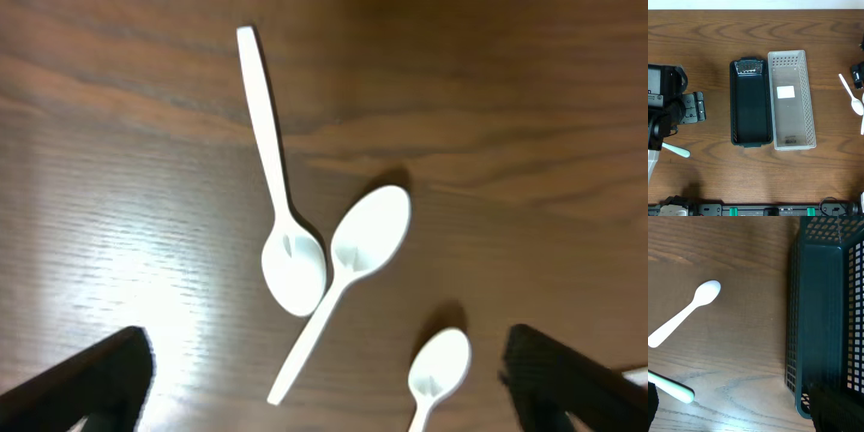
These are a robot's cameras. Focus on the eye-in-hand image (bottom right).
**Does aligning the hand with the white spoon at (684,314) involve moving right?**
no

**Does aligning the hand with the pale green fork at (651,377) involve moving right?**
no

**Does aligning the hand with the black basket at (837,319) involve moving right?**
yes

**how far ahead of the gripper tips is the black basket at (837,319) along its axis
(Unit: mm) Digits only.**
249

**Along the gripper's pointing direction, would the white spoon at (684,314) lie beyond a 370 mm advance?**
no

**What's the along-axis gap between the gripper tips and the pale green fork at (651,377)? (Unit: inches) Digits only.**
7.2

